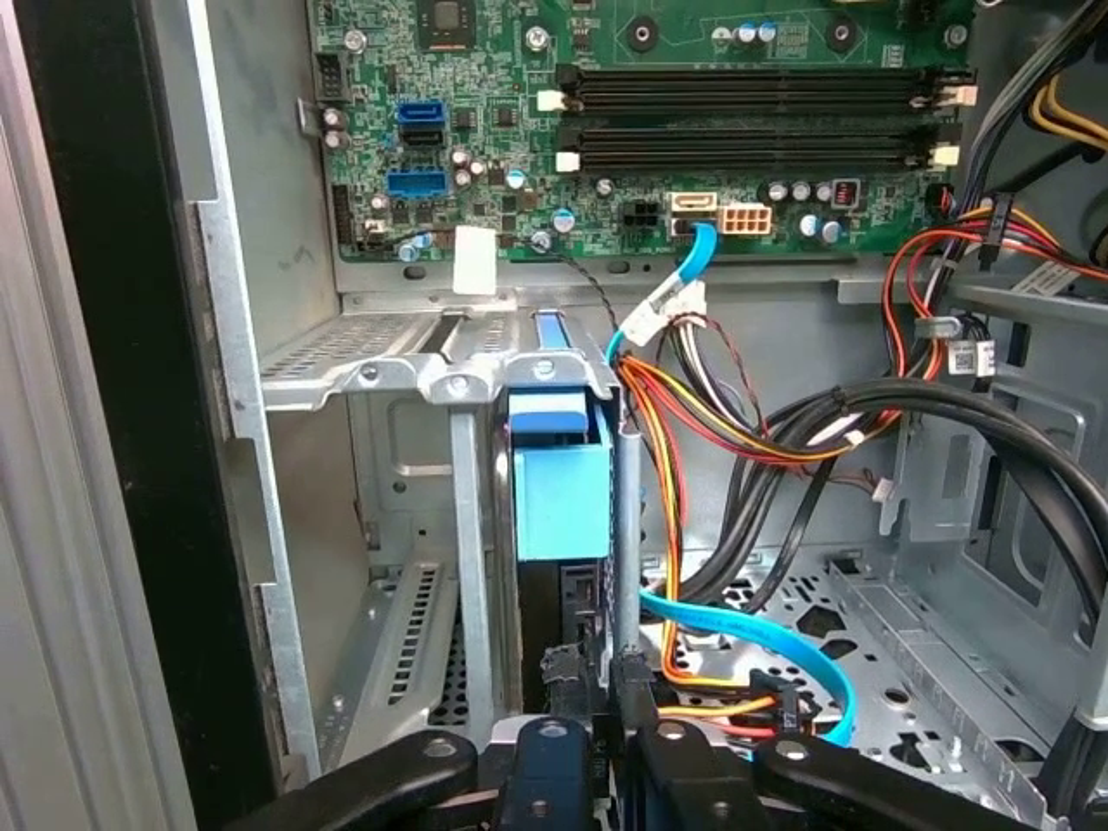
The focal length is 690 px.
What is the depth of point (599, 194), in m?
0.269
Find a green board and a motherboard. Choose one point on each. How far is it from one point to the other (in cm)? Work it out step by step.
Green board: at (490, 78), depth ~ 25.7 cm
Motherboard: at (582, 128), depth ~ 25.8 cm
Offset in the image plane ~ 4.0 cm
Depth offset = 25.8 - 25.7 = 0.1 cm
Distance = sqrt(offset in the image plane**2 + depth offset**2) = sqrt(4.0**2 + 0.1**2) = 4.0 cm
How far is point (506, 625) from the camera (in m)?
0.171
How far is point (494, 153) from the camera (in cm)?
26.5
